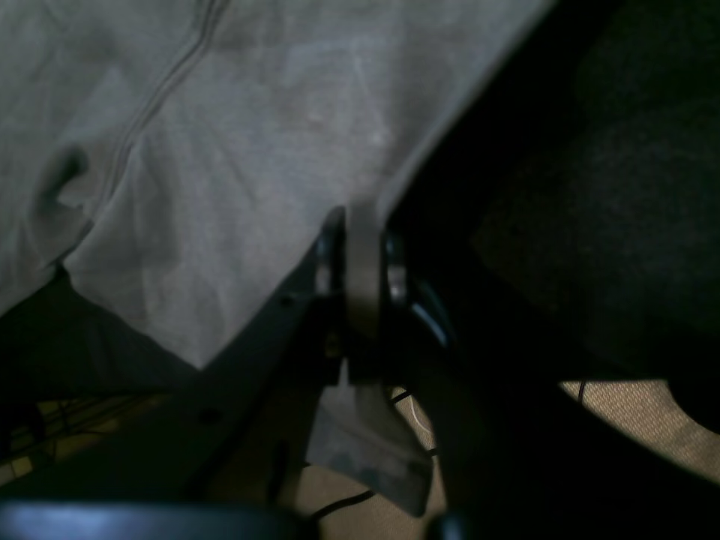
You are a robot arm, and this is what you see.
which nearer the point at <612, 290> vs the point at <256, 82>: the point at <612, 290>
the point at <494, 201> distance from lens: 11 cm
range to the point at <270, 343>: 7 cm
